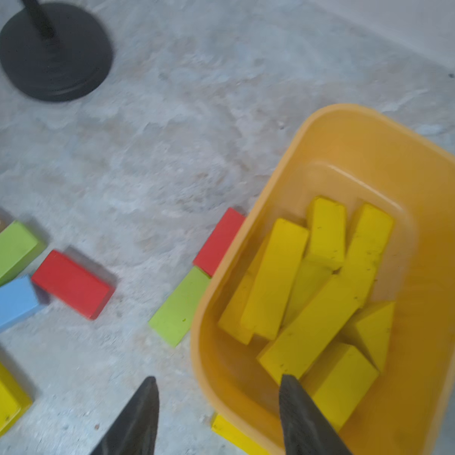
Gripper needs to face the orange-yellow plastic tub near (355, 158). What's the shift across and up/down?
131 mm right and 42 mm up, roughly.
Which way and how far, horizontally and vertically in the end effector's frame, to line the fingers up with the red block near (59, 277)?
It's 137 mm left and 35 mm down in the gripper's frame.
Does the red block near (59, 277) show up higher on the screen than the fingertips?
Yes.
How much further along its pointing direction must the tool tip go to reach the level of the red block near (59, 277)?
117 mm.
